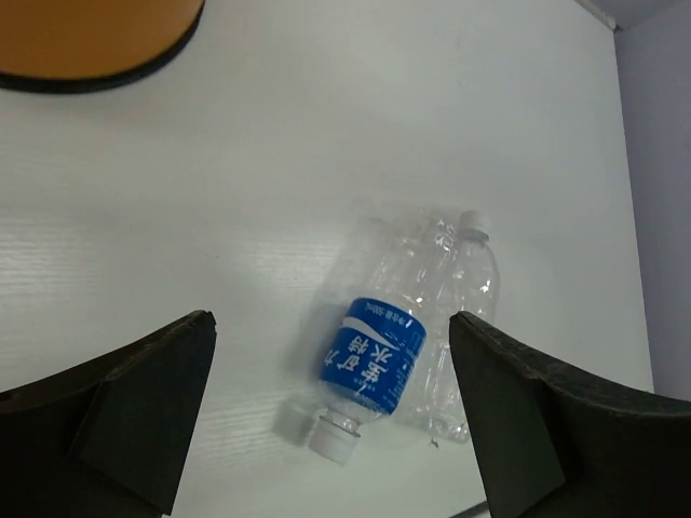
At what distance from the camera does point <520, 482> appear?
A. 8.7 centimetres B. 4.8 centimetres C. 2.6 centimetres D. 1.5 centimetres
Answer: A. 8.7 centimetres
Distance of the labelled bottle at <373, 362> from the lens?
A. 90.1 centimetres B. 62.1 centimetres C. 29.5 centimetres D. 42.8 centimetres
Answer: C. 29.5 centimetres
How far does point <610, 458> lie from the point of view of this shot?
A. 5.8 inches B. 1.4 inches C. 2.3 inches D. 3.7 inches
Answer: C. 2.3 inches
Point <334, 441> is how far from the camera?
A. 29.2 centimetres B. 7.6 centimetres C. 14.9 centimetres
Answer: A. 29.2 centimetres
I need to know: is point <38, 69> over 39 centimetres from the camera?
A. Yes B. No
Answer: B. No
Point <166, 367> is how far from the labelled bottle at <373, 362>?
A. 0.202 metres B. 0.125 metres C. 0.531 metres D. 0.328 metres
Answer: A. 0.202 metres
